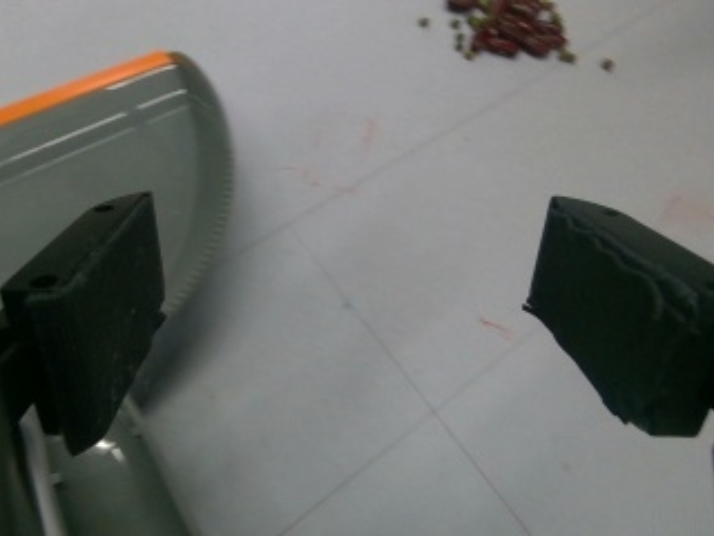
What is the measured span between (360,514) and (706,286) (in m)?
0.122

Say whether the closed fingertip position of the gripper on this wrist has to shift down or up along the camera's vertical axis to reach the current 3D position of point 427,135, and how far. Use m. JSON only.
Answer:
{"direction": "up", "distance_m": 0.057}

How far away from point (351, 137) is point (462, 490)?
15.0 centimetres

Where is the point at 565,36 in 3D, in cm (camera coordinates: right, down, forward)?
(11.0, -12.3, 26.5)

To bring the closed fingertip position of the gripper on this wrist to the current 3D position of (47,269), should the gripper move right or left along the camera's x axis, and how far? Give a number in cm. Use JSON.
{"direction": "left", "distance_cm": 4.3}

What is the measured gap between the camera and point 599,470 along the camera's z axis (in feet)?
0.558

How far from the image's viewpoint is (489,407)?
0.575 ft

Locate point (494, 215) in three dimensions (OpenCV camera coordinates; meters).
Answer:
(0.058, -0.022, 0.211)

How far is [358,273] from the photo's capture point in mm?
193

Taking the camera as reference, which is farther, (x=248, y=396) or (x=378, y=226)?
(x=378, y=226)

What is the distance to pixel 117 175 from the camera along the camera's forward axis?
7.88 inches

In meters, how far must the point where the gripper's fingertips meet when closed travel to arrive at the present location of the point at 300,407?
0.082

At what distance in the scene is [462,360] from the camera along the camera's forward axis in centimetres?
18.2

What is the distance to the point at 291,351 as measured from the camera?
177mm

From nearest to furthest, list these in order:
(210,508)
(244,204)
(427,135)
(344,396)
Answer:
(210,508), (344,396), (244,204), (427,135)

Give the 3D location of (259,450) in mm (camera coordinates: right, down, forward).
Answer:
(-33, 61, 160)

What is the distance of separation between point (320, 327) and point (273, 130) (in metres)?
0.095

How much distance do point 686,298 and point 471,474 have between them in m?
0.113

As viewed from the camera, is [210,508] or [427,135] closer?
[210,508]

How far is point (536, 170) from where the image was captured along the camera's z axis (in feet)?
0.735

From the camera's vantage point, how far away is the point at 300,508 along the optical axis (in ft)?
0.505

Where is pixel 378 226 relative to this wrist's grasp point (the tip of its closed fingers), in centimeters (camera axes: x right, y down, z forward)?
(1.2, -1.3, 9.6)

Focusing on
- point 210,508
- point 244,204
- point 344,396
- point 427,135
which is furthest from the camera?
point 427,135

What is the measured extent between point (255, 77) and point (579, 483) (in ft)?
0.707

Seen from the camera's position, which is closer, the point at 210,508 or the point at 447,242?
the point at 210,508

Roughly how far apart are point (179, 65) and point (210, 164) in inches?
2.27

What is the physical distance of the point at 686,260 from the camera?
0.080 m
